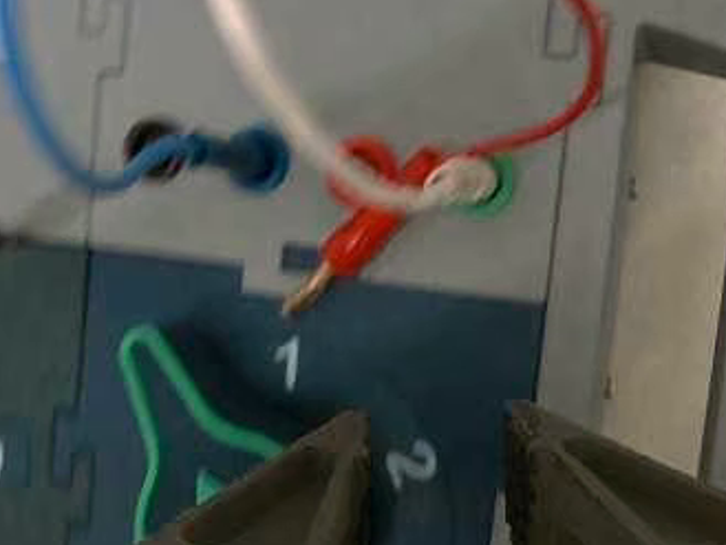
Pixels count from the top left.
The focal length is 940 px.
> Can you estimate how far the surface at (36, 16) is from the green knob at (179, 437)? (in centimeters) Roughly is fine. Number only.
10
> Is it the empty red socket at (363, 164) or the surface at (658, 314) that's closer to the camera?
empty red socket at (363, 164)
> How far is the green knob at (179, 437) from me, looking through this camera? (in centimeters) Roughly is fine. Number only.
18
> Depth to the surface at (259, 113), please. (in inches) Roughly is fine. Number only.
8
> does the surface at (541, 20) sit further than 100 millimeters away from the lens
Yep.
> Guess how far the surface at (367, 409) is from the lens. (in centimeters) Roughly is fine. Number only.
19
